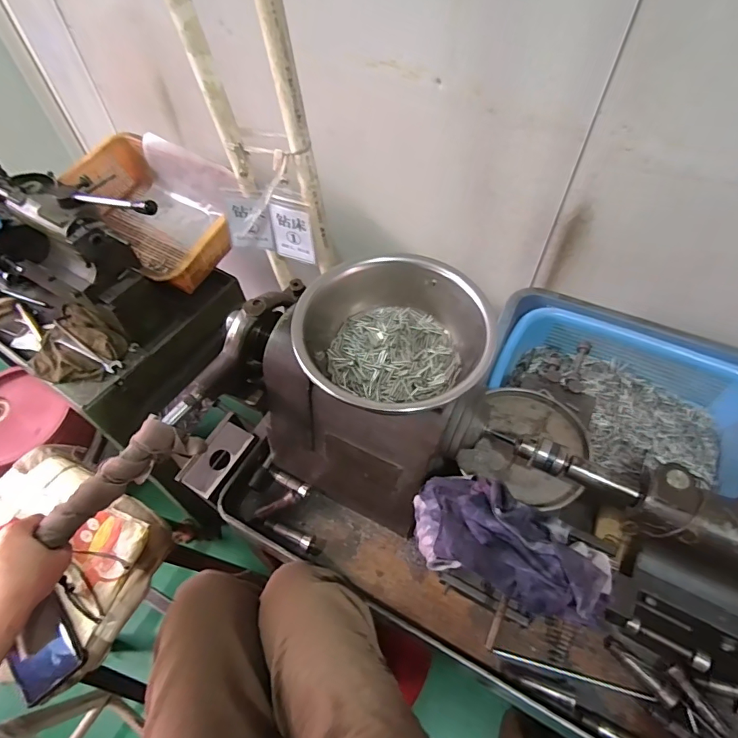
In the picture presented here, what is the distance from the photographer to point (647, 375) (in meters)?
0.716

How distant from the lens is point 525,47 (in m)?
0.594

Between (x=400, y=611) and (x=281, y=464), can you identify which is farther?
(x=281, y=464)

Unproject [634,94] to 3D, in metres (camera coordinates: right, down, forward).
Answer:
(0.324, -0.336, 0.582)

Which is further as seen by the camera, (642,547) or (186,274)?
(186,274)

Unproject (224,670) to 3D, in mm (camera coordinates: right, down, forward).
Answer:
(-143, 295, 438)

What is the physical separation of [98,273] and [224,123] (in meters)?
0.359

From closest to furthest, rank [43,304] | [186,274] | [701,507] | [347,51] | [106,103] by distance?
[701,507], [347,51], [186,274], [43,304], [106,103]

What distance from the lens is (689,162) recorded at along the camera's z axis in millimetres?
593

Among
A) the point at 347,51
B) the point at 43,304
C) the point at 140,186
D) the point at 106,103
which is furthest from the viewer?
the point at 106,103

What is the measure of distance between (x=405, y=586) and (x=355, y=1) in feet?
2.754

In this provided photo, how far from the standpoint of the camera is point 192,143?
1141 mm

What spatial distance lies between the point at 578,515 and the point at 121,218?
1.083 meters

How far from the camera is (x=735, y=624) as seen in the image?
44.3cm

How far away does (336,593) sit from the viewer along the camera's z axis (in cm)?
48.9

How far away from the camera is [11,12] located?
3.716 feet

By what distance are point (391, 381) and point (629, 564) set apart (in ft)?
1.041

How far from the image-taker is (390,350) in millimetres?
467

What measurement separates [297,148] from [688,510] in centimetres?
53.4

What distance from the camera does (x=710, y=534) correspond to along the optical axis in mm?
403

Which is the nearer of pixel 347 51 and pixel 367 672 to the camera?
pixel 367 672

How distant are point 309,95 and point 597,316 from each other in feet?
2.078

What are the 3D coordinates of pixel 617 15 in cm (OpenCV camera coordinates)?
(27.9, -39.9, 53.6)
